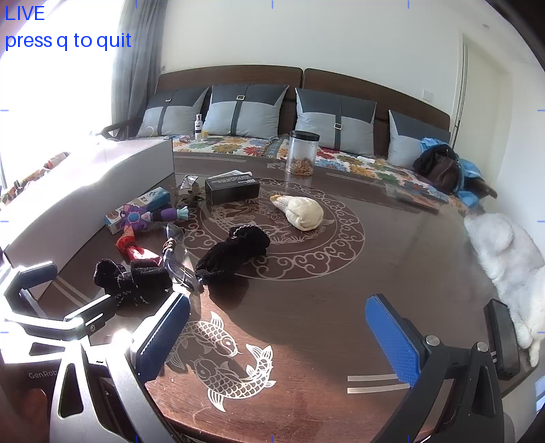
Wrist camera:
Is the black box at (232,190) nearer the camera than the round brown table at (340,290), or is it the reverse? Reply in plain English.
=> I'd say the round brown table.
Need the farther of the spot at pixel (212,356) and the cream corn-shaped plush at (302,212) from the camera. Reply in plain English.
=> Farther: the cream corn-shaped plush at (302,212)
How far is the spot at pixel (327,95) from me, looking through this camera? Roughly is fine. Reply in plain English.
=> 118 cm, roughly.
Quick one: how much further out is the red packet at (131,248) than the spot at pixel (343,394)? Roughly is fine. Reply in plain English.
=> Around 9 cm, I think.
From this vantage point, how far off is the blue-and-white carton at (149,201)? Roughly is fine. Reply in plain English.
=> Roughly 34 cm.
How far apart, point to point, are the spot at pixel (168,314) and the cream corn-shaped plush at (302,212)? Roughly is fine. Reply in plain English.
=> The distance is about 28 cm.
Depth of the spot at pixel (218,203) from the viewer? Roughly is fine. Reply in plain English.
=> Close to 40 cm.
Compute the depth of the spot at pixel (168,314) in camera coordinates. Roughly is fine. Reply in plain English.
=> It's about 8 cm away.
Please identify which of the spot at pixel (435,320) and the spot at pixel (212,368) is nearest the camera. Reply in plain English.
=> Looks like the spot at pixel (212,368).
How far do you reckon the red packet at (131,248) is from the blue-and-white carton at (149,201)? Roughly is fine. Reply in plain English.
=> 14 cm
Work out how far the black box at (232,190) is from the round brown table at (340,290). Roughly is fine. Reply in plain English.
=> It comes to 27 cm.
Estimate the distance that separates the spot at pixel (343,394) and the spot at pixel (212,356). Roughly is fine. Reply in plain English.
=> Straight line: 13 cm.
